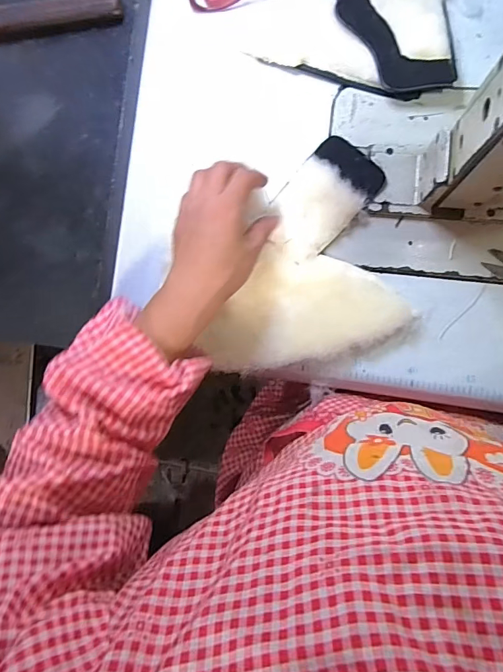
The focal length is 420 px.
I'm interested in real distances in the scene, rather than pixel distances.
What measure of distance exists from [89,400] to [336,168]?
27.9 cm

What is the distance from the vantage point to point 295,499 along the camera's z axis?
0.22 m

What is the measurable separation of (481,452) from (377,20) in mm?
370

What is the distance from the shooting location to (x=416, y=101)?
36.9cm

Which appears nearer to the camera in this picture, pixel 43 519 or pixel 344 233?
pixel 43 519

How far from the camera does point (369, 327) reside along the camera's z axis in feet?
1.23

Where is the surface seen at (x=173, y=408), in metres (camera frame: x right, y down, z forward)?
(-0.055, 0.048, 0.315)

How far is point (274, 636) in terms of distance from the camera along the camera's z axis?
171 millimetres

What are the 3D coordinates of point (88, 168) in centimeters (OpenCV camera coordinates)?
(-16.1, -16.8, 40.4)

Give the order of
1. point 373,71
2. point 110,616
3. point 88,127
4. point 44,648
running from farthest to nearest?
point 88,127 > point 373,71 > point 110,616 > point 44,648

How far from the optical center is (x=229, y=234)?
31.5cm

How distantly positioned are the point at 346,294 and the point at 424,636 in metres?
0.26

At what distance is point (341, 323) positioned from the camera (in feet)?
1.24

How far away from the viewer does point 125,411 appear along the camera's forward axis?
0.972 ft

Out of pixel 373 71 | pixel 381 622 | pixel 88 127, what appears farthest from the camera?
pixel 88 127

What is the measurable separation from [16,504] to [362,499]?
211mm

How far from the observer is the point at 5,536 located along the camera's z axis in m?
0.26

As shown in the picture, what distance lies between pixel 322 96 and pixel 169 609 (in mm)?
411

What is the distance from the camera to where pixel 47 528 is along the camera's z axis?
27.3cm

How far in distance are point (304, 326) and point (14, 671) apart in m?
0.28

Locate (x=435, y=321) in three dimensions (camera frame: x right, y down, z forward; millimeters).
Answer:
(167, -17, 380)

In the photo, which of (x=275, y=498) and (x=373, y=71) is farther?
(x=373, y=71)

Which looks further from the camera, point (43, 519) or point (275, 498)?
point (43, 519)
